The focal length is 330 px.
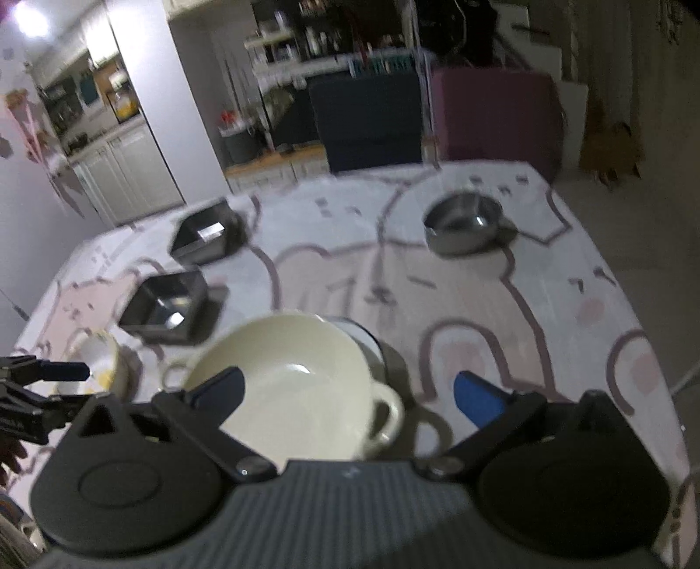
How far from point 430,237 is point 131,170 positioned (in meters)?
2.695

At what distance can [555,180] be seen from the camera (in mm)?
1805

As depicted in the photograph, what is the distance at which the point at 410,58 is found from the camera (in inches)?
59.79

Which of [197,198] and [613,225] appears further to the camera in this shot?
[197,198]

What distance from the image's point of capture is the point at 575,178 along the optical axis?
179.1cm

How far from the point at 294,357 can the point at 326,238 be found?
22.3 cm

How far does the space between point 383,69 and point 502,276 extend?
70.63 inches

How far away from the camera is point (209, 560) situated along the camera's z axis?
3.2cm

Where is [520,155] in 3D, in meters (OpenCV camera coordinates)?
(1.049, -0.877, 1.669)

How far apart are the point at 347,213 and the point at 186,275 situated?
26.4 cm

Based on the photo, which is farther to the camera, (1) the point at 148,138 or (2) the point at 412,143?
(1) the point at 148,138

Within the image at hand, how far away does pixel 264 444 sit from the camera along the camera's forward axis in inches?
10.49

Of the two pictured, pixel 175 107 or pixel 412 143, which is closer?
pixel 412 143

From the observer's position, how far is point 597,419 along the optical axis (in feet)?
0.220

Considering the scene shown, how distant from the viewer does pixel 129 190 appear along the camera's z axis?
2.204 meters

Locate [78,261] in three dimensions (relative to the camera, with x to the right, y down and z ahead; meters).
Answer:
(-0.745, -0.099, 0.657)

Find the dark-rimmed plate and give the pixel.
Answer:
(365, 335)

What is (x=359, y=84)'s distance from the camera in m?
0.932
